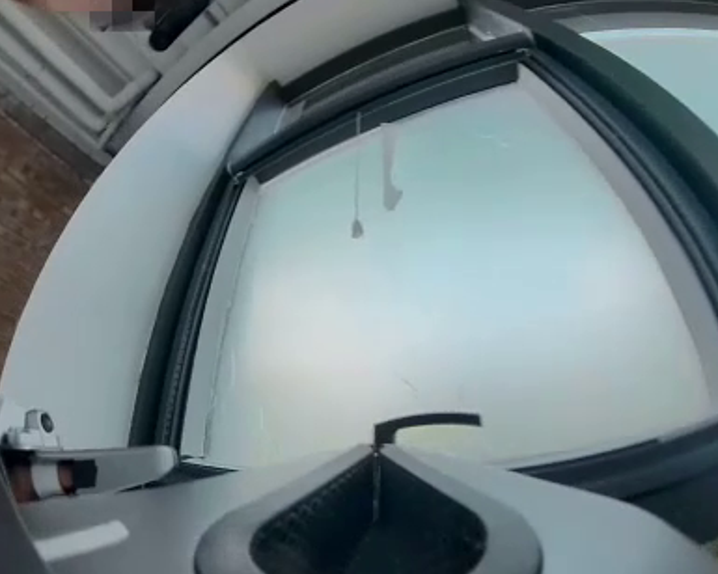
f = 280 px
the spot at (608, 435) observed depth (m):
0.198
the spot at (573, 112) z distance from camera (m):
0.354
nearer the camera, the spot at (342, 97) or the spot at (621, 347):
spot at (621, 347)
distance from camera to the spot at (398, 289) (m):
0.406
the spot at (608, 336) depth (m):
0.242
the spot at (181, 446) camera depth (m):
0.403
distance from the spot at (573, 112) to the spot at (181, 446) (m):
0.874
